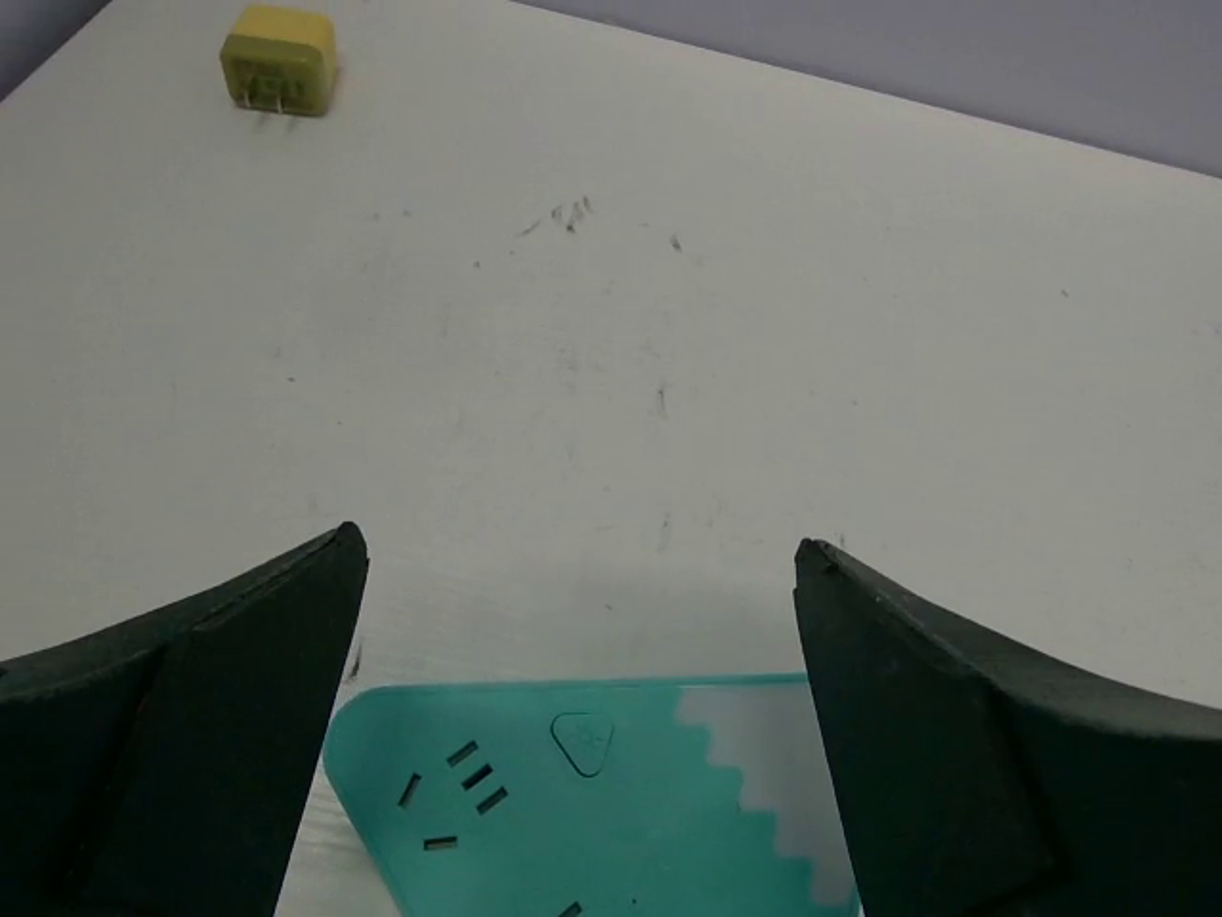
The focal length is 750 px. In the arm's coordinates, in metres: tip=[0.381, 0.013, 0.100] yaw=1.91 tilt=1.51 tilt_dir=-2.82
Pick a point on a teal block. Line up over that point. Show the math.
Teal block: pixel (592, 803)
Spot straight below the gripper: (537, 697)
Offset right in the image ~ 0.013 m
Offset up in the image ~ -0.036 m
Image right, in the arm's axes = (cos(yaw), sin(yaw)) = (cos(1.91), sin(1.91)) = (-0.333, 0.943)
Image up, in the arm's axes = (-sin(yaw), cos(yaw)) = (-0.943, -0.333)
Move = offset right * image right + offset up * image up = 0.013 * (-0.333, 0.943) + (-0.036) * (-0.943, -0.333) = (0.030, 0.024) m
Target = tip + move = (0.381, 0.013) + (0.030, 0.024) = (0.411, 0.037) m
Distance to move = sqrt(0.030**2 + 0.024**2) = 0.038 m
Lined up before moving (within 0.02 m)? 0.038 >= 0.02, so no
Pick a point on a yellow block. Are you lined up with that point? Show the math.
Yellow block: pixel (279, 58)
Spot straight below the gripper: (537, 697)
Offset right in the image ~ -0.133 m
Offset up in the image ~ 0.258 m
Image right, in the arm's axes = (cos(yaw), sin(yaw)) = (cos(1.91), sin(1.91)) = (-0.333, 0.943)
Image up, in the arm's axes = (-sin(yaw), cos(yaw)) = (-0.943, -0.333)
Move = offset right * image right + offset up * image up = -0.133 * (-0.333, 0.943) + 0.258 * (-0.943, -0.333) = (-0.199, -0.211) m
Target = tip + move = (0.381, 0.013) + (-0.199, -0.211) = (0.182, -0.198) m
Distance to move = sqrt((-0.199)**2 + (-0.211)**2) = 0.290 m
Lined up (within 0.02 m)? 0.290 >= 0.02, so no
